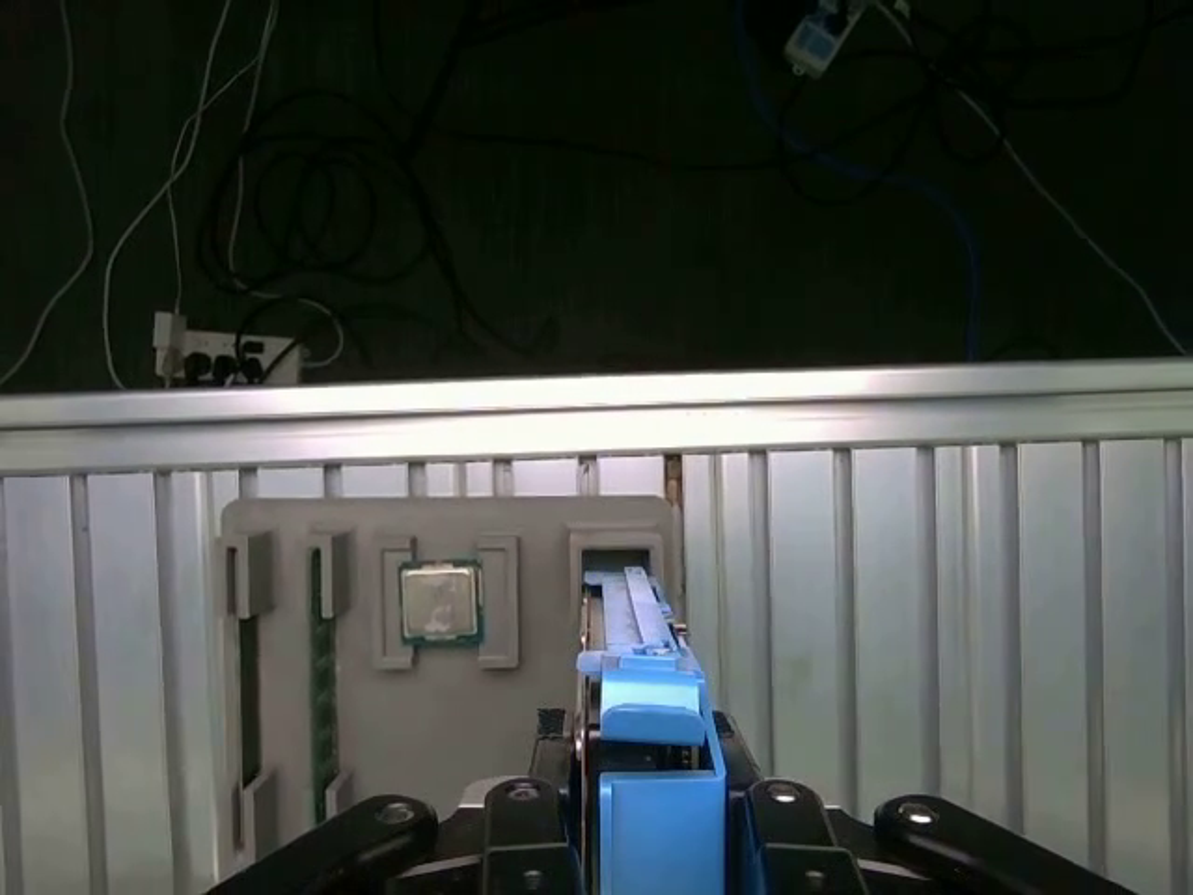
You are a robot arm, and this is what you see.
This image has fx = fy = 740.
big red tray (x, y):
Big red tray not visible.
processor in view:
1.
